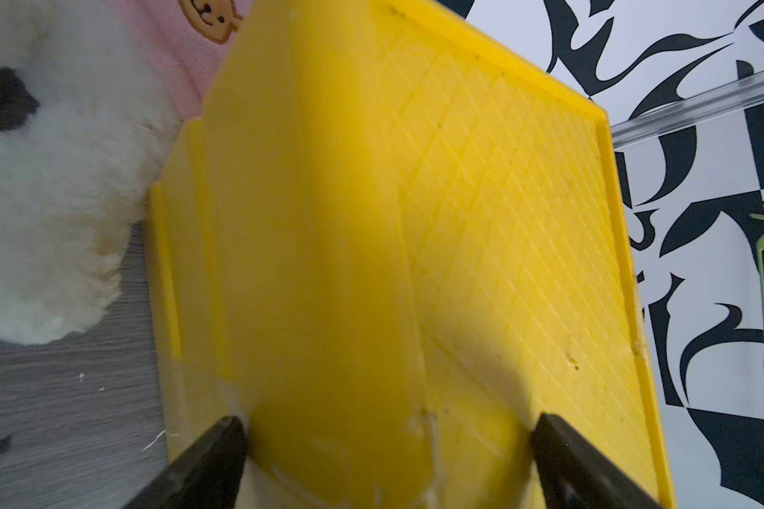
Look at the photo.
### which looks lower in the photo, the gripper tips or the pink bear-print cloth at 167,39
the gripper tips

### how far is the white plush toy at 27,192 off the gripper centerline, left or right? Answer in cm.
left by 14.9cm

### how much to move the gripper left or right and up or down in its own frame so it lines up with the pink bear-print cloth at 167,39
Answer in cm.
left by 11.0cm and up by 10.0cm

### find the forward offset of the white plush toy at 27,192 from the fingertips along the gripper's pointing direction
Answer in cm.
7.1cm

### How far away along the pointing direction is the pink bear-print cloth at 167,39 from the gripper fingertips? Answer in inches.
5.2in

